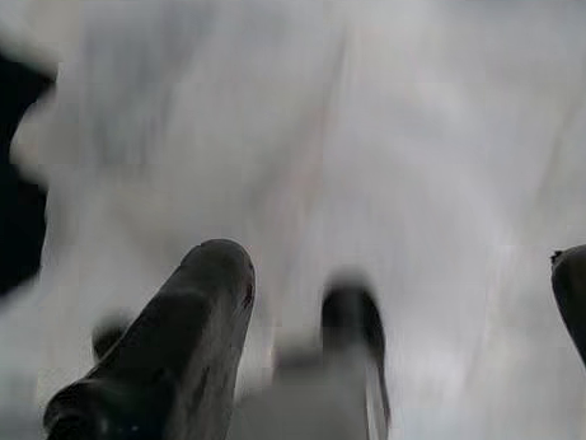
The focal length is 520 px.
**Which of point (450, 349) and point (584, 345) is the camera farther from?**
Point (450, 349).

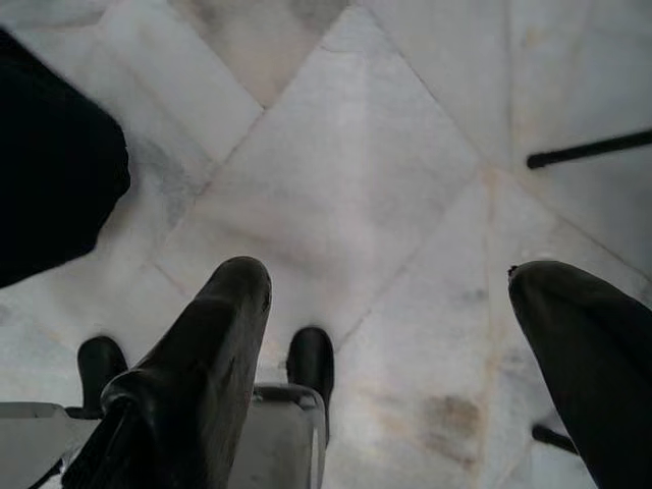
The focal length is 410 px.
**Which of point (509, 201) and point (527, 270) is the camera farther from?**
Point (509, 201).

